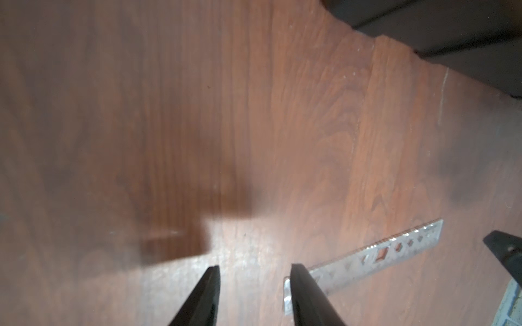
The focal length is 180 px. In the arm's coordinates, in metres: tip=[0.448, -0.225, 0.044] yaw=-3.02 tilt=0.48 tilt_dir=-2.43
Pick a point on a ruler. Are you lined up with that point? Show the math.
Ruler: at (334, 274)
Going straight down, the gripper lands at: (242, 241)
Gap right in the image ≈ 0.084 m
Gap up in the image ≈ -0.053 m
Image right, in the arm's axes = (cos(yaw), sin(yaw)) = (cos(-3.02), sin(-3.02)) = (-0.993, -0.121)
Image up, in the arm's axes = (-sin(yaw), cos(yaw)) = (0.121, -0.993)
Move = gap right · image right + gap up · image up = 0.084 · (-0.993, -0.121) + (-0.053) · (0.121, -0.993) = (-0.090, 0.042) m
Target = tip + move = (0.448, -0.225) + (-0.090, 0.042) = (0.358, -0.183) m
Length of the move = √((-0.090)² + 0.042²) = 0.099 m
Lined up (within 0.02 m)? 0.099 ≥ 0.02, so no
